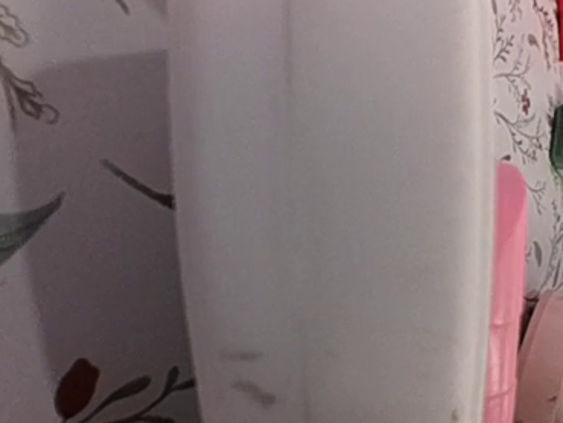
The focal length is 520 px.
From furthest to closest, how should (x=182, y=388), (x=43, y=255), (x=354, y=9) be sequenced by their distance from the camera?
(x=182, y=388), (x=43, y=255), (x=354, y=9)

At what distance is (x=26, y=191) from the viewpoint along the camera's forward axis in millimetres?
78

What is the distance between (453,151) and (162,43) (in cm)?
7.0

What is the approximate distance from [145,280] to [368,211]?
0.064 metres

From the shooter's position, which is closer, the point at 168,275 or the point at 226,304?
the point at 226,304

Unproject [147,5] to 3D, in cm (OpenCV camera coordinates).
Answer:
(-2.6, -3.8, 9.1)

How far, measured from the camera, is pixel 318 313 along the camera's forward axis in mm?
45

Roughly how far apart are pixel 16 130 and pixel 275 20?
54mm

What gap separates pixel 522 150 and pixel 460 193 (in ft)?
0.761

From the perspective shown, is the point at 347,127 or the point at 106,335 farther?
the point at 106,335

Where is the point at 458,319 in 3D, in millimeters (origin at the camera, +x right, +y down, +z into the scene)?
(16, 10, 43)

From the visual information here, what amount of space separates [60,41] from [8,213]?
0.029 m

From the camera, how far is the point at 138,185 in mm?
94

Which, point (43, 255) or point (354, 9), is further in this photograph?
point (43, 255)

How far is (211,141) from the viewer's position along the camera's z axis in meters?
0.045

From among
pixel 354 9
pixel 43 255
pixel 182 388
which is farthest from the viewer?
pixel 182 388

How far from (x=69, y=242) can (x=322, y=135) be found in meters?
0.059

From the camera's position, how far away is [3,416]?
0.249 feet

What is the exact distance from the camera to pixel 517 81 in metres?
0.237

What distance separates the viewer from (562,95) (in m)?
0.306

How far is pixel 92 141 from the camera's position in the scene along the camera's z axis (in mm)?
86

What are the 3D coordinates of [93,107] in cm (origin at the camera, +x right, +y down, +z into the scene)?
(-3.3, -1.8, 8.6)

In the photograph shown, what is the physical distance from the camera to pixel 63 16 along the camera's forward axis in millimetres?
79
